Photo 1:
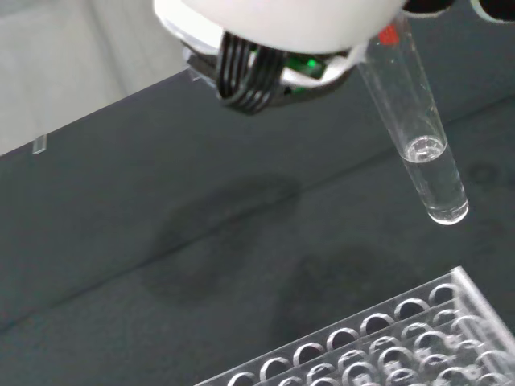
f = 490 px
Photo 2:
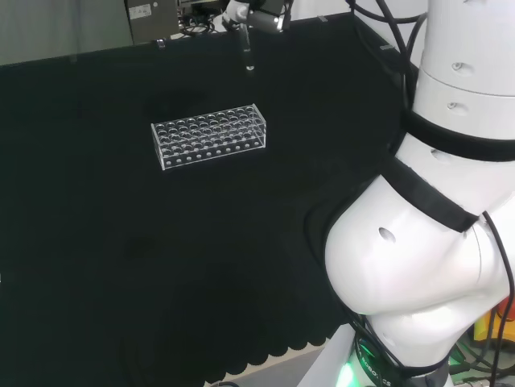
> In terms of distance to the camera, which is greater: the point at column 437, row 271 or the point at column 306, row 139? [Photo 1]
the point at column 306, row 139
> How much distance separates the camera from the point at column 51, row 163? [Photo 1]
26.8 inches
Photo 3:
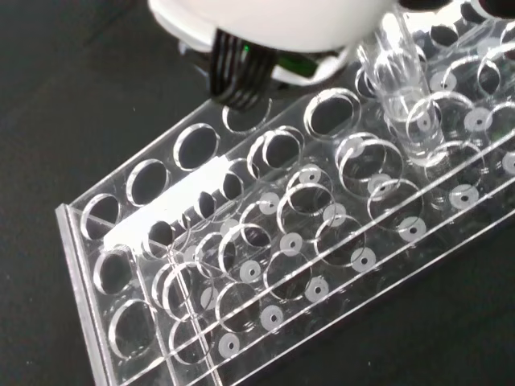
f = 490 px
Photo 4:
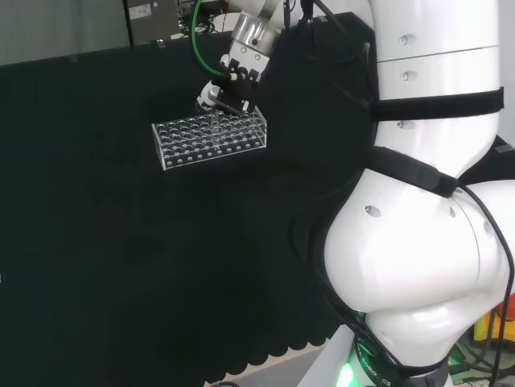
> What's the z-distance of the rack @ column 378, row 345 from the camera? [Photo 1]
14.4 inches
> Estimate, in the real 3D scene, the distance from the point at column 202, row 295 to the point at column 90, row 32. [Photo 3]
9.0 inches
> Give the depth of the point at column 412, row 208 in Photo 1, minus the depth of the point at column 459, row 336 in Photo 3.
10.3 inches
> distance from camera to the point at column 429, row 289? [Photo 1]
15.1 inches
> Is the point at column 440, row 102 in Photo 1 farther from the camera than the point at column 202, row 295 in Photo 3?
yep
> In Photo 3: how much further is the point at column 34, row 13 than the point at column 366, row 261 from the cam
7.5 inches
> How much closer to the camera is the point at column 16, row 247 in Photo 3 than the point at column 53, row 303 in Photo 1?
7.8 inches
